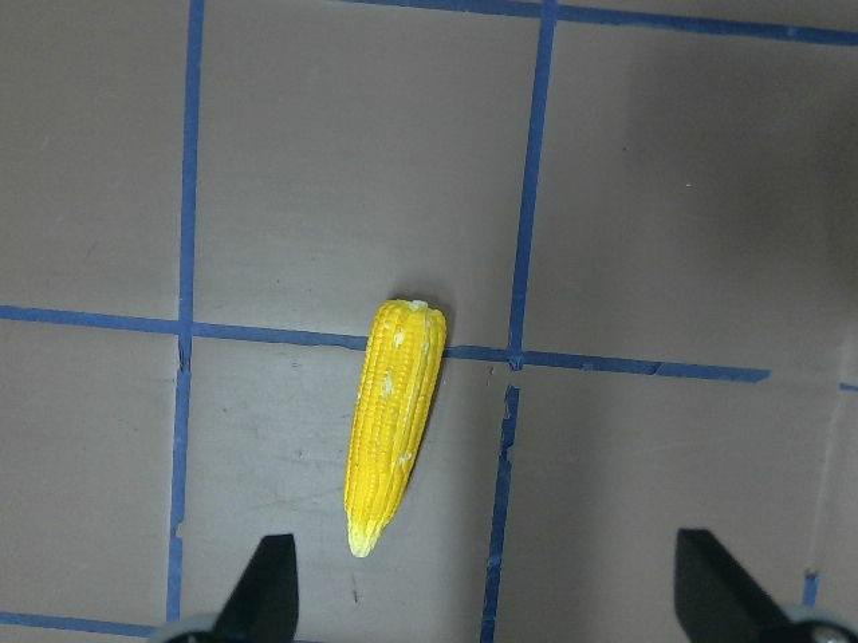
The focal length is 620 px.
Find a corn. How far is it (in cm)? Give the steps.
Location: (409, 331)
Opposite edges: (364, 556), (413, 301)
Span in the image = √((413 - 364)² + (556 - 301)²) = 260 px
Physical span ≈ 18.3 cm
Depth = focal length · physical span / span in the image = 620 · 18.3 / 260 = 43.6 cm
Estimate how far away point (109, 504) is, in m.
0.468
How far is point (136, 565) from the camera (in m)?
0.474
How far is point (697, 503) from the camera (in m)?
0.462
